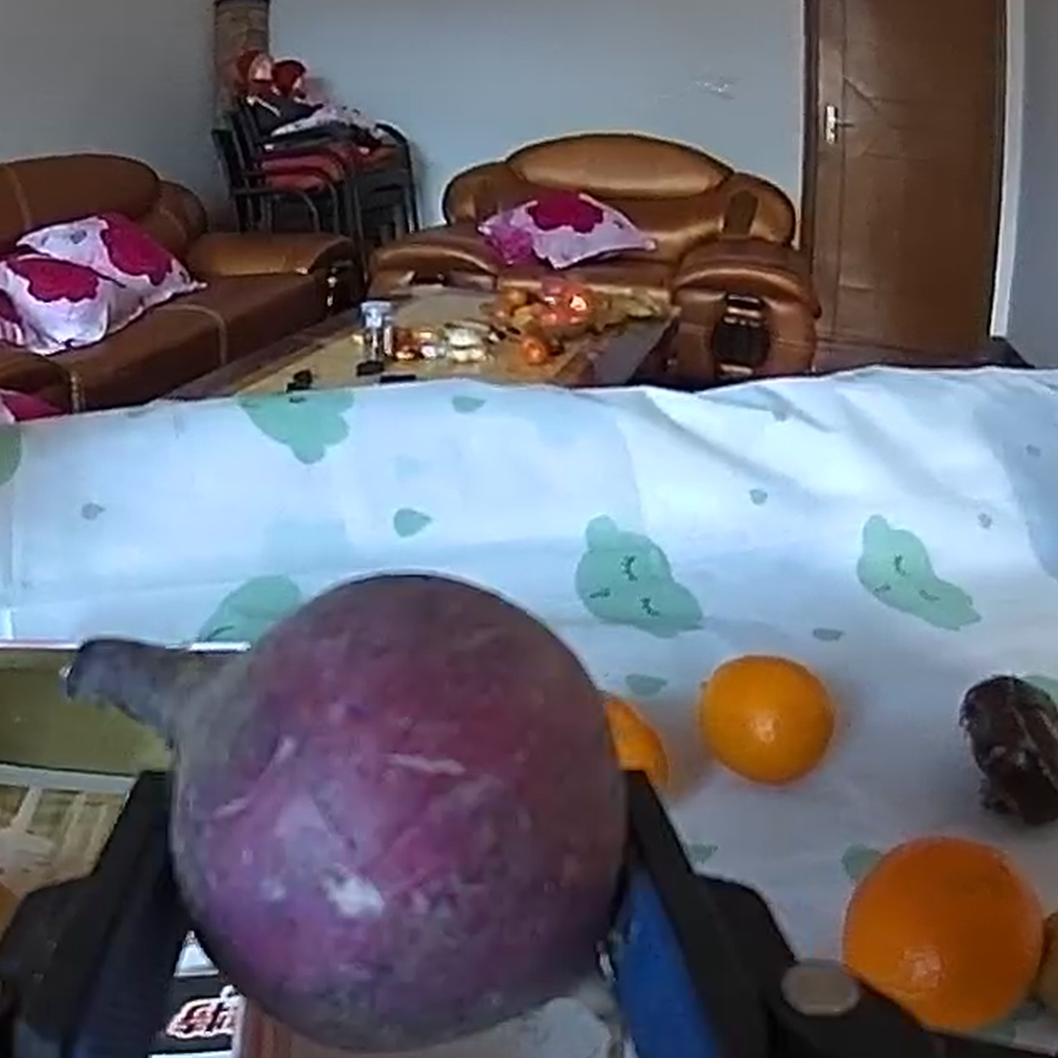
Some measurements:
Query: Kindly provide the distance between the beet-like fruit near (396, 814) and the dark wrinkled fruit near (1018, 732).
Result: 23.0 cm
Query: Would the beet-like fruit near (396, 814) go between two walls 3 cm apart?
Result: no
